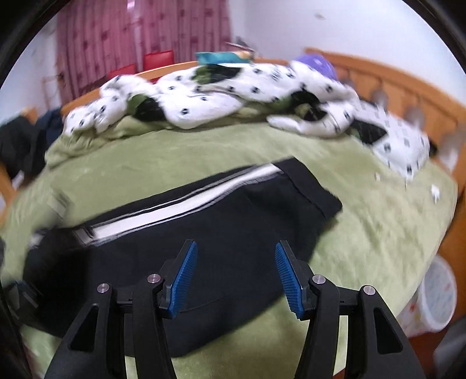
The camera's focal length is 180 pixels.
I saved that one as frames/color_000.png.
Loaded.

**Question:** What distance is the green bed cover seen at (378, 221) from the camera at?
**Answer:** I'd say 27.5cm.

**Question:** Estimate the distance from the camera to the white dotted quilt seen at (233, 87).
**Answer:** Depth: 55.8cm.

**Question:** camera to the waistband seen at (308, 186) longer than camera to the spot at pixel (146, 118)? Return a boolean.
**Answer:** false

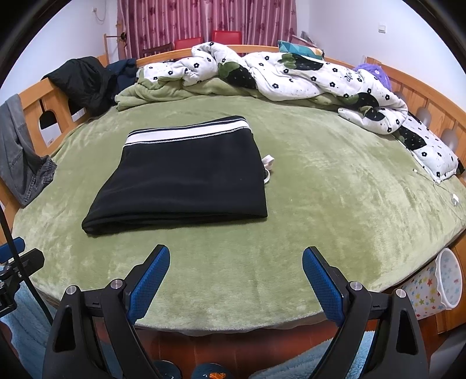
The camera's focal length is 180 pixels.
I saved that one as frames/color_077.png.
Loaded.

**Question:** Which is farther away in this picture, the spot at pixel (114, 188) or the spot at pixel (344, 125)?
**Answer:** The farther one is the spot at pixel (344, 125).

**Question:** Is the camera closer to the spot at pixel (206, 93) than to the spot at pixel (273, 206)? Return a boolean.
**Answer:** false

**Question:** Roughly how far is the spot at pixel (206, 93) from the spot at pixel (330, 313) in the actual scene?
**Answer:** It's about 88.0cm.

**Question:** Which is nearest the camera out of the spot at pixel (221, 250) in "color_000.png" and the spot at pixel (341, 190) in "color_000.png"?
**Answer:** The spot at pixel (221, 250) in "color_000.png".

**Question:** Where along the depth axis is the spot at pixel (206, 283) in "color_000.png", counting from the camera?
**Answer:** I'd estimate 21.3cm.

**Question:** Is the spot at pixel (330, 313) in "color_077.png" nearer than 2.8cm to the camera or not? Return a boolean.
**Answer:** false

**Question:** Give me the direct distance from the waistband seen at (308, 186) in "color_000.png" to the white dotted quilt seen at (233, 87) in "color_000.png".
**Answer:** About 48.7cm.

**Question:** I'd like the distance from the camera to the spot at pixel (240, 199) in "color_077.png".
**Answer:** Around 27.0cm.

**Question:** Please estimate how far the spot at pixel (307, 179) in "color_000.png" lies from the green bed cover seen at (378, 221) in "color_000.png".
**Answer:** My estimate is 18.1cm.

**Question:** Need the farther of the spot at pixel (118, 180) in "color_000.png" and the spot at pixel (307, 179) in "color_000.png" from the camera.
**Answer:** The more distant is the spot at pixel (118, 180) in "color_000.png".

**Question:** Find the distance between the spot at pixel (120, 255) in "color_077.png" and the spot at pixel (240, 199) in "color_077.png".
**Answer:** Looks like 21.2cm.

